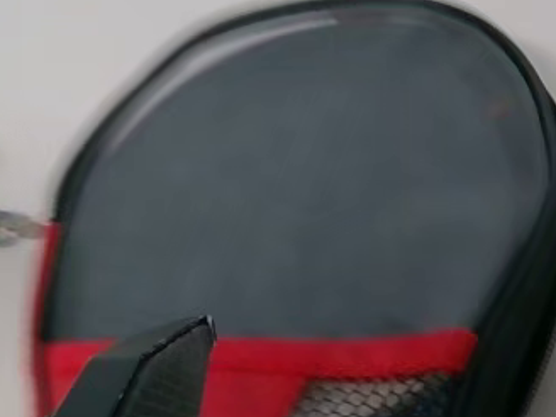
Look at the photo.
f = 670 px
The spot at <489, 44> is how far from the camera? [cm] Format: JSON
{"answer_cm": 27.1}

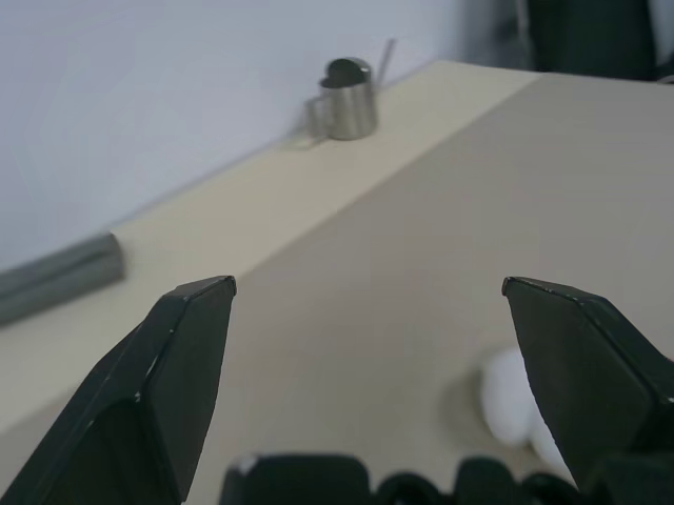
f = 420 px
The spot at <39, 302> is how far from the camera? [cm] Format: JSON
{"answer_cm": 40.3}

